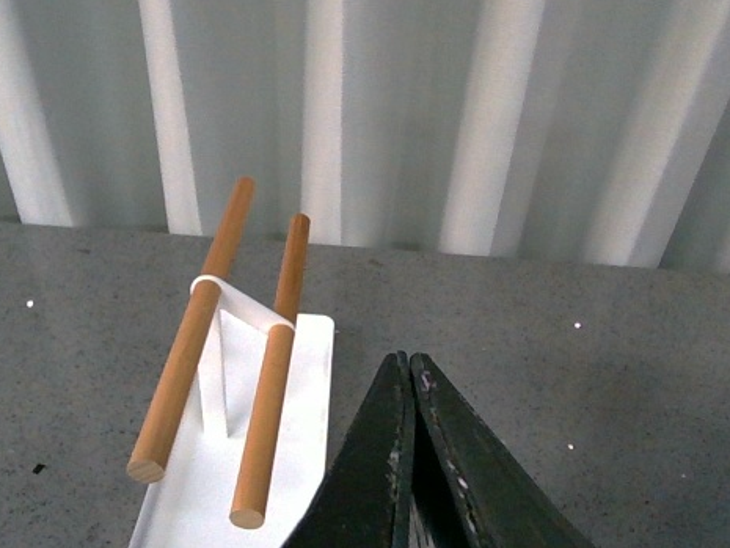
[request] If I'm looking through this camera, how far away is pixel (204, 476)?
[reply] 407 millimetres.
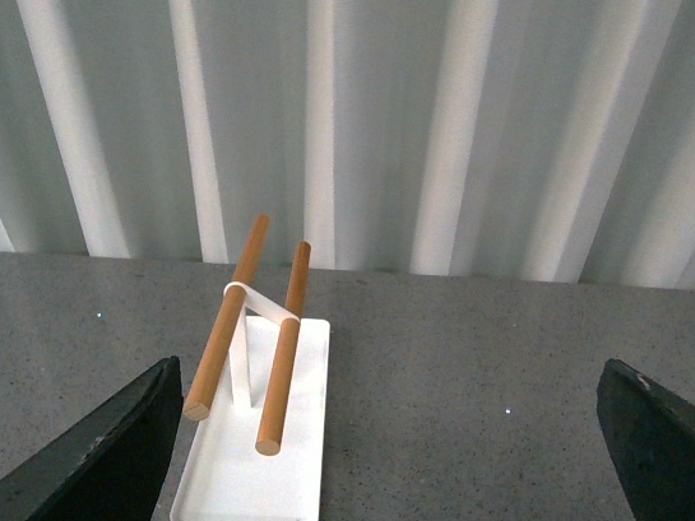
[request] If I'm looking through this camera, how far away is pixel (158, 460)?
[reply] 88 millimetres.
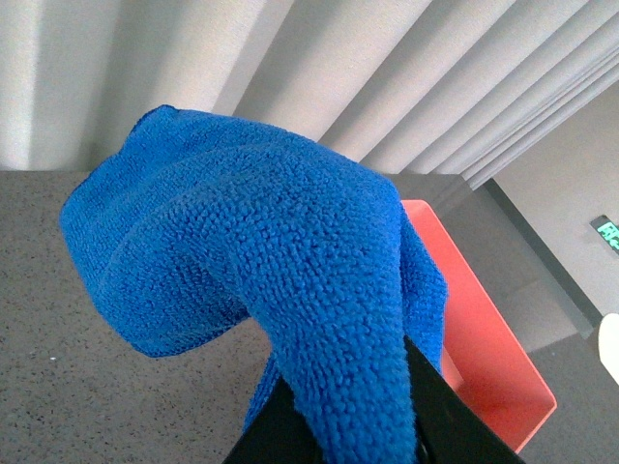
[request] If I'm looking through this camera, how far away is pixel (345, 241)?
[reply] 74 millimetres.
